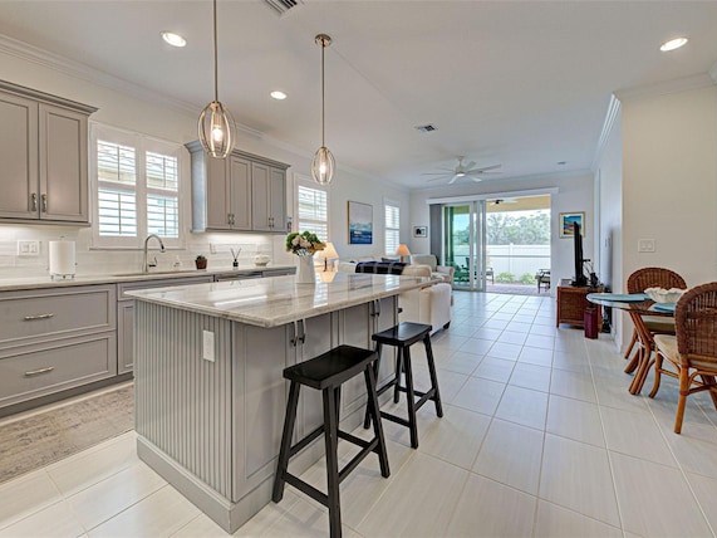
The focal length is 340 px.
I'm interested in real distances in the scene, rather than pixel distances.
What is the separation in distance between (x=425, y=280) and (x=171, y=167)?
3.14 metres

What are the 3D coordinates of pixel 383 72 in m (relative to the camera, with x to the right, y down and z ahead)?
(0.24, -1.86, 3.18)

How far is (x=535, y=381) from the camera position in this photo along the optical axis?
2985 millimetres

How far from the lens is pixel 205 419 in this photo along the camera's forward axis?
154 cm

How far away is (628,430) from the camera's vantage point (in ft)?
7.19

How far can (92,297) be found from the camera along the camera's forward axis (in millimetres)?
2716

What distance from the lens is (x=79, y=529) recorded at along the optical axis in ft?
4.78

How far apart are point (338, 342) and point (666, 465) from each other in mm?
1926

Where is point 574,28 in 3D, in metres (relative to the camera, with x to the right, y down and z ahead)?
(1.63, -1.82, 2.54)

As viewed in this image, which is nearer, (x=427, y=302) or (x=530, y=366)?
(x=530, y=366)

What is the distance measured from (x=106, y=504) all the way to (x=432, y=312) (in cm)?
344

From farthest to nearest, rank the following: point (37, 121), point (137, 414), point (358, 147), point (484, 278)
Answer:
point (484, 278), point (358, 147), point (37, 121), point (137, 414)

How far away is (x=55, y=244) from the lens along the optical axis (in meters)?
2.73

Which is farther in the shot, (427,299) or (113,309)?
(427,299)

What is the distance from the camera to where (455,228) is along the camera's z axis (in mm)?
9072

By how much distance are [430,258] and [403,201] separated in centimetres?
194

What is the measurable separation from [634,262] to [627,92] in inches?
70.3

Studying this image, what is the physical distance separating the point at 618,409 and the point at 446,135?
13.0ft

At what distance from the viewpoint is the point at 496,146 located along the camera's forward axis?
5.56 meters

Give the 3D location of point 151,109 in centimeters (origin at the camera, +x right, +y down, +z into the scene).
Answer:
(-220, -169, 359)

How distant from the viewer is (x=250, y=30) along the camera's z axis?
256cm

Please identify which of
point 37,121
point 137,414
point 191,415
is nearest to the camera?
point 191,415

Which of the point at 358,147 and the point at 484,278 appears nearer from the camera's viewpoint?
the point at 358,147
